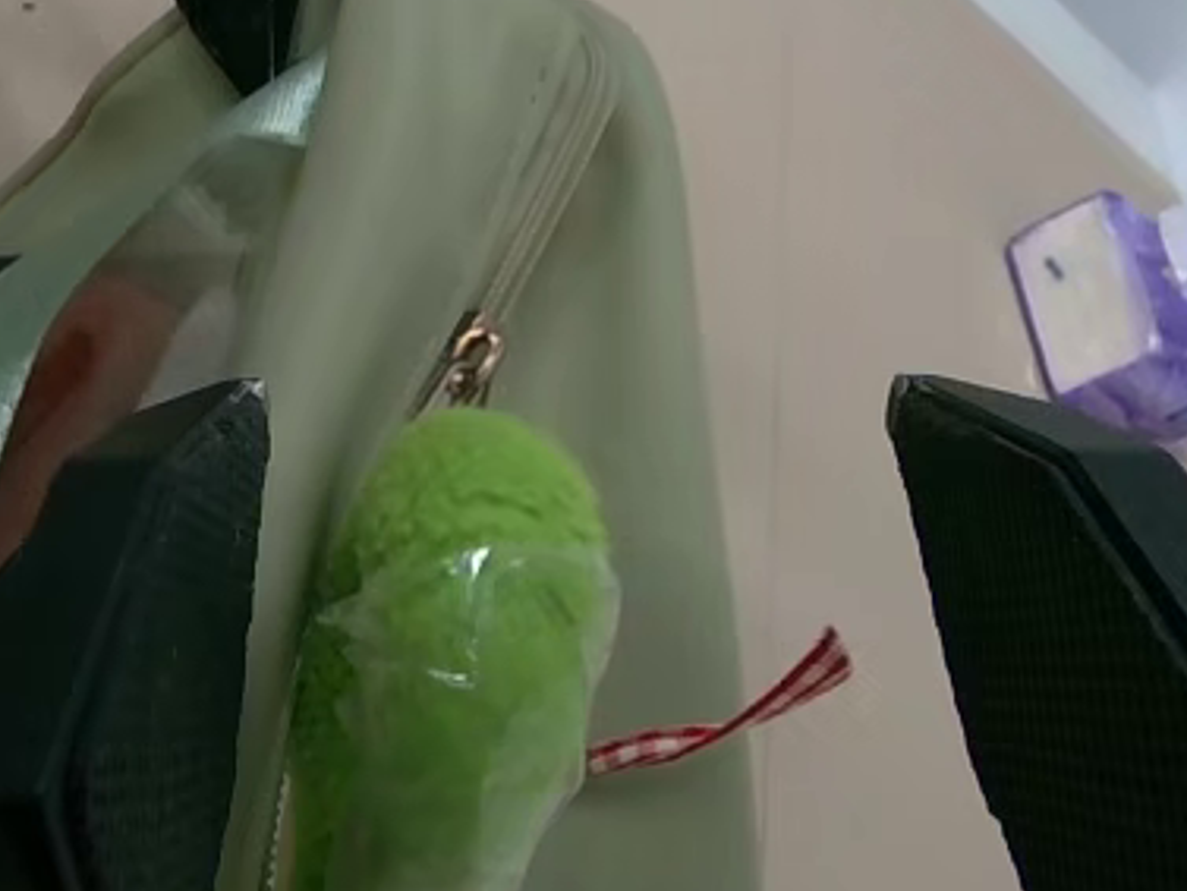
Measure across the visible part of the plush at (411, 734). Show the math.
Actual size ≈ 2.6 cm
Edge pixels: (292, 707), (584, 773)
Size in the image = √((584 − 292)² + (773 − 707)²) = 299 px
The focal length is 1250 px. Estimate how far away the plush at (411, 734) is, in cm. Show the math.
Distance from the camera = focal length × actual size / size in the image = 1250 × 2.6 / 299 = 10.9 cm
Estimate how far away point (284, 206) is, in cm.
13.6
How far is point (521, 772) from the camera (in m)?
0.101
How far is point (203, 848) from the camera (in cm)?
7.8
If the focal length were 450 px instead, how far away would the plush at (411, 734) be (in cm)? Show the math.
Distance from the camera = focal length × actual size / size in the image = 450 × 2.6 / 299 = 3.9 cm
